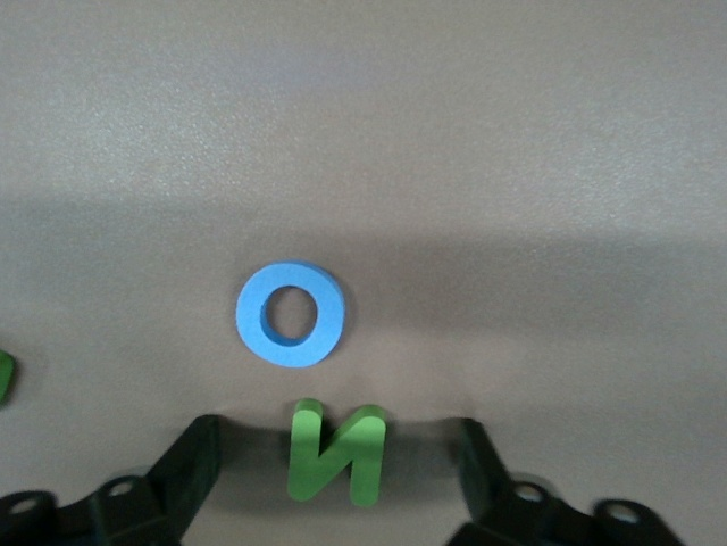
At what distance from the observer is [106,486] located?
0.106 metres

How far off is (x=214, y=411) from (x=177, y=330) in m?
0.029

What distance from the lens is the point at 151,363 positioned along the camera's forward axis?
143 millimetres

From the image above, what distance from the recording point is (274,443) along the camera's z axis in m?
0.147

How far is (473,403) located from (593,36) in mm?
117

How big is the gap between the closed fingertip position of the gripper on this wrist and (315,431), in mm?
30

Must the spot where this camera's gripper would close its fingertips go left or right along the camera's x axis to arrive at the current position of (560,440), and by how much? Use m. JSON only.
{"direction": "right", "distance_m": 0.075}

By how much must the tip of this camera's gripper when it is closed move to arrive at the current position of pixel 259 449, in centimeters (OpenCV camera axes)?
(-2.6, -0.4, -1.7)

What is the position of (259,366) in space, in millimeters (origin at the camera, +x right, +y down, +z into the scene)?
(-35, 29, 143)

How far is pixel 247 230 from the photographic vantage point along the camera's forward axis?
0.136 m

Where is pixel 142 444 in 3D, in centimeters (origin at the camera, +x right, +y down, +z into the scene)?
(-7.6, 5.6, 14.7)

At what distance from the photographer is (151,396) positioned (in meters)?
0.145

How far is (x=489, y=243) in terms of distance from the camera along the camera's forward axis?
137 millimetres

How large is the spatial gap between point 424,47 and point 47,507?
0.497 ft

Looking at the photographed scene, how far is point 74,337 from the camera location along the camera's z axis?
14.2cm

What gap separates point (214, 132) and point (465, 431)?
122mm

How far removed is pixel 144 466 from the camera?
0.487ft

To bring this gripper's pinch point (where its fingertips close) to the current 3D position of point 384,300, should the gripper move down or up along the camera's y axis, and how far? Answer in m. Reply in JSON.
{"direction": "up", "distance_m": 0.055}

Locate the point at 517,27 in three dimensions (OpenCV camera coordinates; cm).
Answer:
(4.4, -7.3, 12.7)

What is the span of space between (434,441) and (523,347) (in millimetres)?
43

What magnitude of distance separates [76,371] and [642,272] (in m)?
0.185

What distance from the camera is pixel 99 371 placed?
0.470 ft
